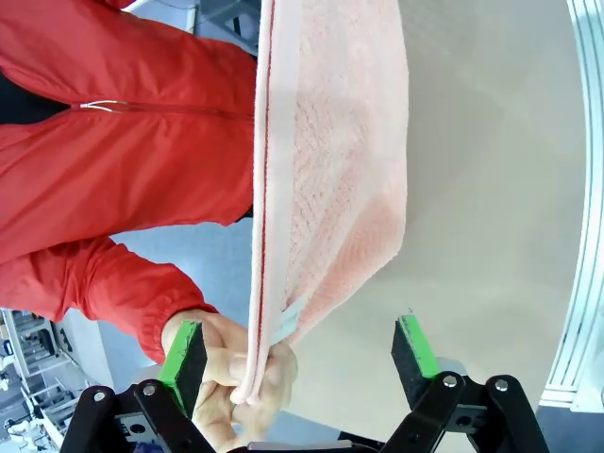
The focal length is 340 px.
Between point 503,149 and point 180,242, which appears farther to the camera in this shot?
point 180,242

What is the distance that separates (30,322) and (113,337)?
1.974 meters

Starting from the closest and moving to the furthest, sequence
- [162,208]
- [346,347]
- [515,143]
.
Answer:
1. [515,143]
2. [162,208]
3. [346,347]

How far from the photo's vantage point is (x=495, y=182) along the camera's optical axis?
472 millimetres

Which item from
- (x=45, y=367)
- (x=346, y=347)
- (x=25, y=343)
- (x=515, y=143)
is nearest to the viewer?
(x=515, y=143)

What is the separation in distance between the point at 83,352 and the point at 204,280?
8.298ft

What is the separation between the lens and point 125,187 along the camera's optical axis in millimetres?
444

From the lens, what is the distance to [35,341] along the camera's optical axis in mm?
3529

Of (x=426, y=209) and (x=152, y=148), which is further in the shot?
(x=426, y=209)

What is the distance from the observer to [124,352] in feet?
8.939

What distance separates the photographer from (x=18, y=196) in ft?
1.059

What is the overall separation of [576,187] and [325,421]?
27.12 inches

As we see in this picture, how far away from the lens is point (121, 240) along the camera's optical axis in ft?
8.086

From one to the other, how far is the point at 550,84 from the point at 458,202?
25.5cm

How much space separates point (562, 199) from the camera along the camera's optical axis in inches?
16.57

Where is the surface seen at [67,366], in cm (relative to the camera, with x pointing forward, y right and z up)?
(380.5, -333.0, -192.0)

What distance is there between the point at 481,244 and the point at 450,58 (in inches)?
12.13

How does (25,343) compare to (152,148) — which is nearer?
(152,148)

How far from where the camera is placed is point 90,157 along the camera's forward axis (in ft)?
1.274

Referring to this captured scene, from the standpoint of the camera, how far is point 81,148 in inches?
14.81

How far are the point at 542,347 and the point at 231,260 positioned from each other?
1660 mm

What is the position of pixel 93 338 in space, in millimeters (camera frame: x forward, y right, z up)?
(2995, -2160, -1109)

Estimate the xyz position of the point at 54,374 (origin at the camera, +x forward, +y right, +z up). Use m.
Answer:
(4.071, -3.905, -2.250)
